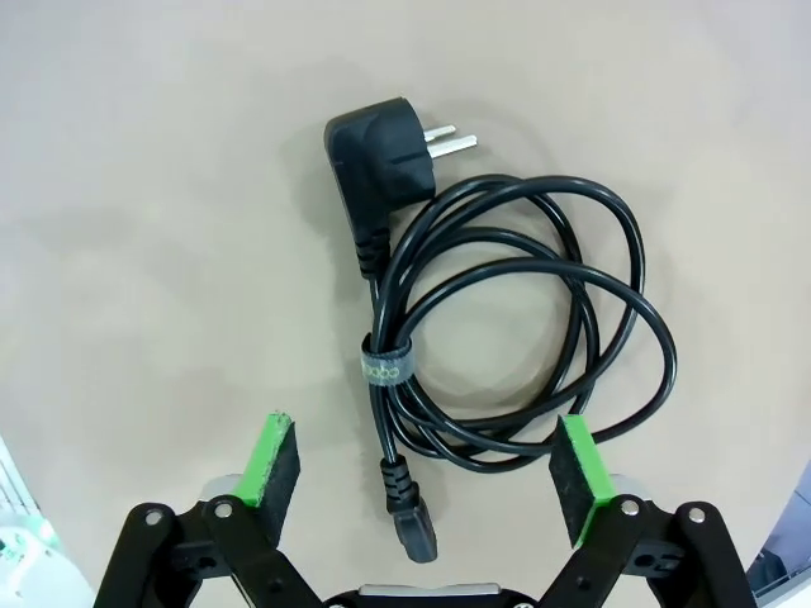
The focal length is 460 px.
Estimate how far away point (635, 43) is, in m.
0.155
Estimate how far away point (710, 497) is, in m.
0.260
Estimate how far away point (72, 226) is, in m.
0.161
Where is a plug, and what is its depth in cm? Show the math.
Position in the image: (382, 152)
Edges: (324, 138), (415, 203)
Apparent span = sqrt((415 - 324)^2 + (203 - 138)^2) = 112 px
True span: about 3.7 cm
Distance = focal length * true span / apparent span = 460 * 3.7 / 112 = 15.2 cm
